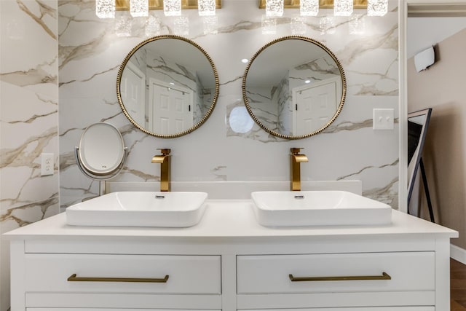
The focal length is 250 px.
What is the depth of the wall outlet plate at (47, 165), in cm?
133.7
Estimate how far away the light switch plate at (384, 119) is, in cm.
142.0
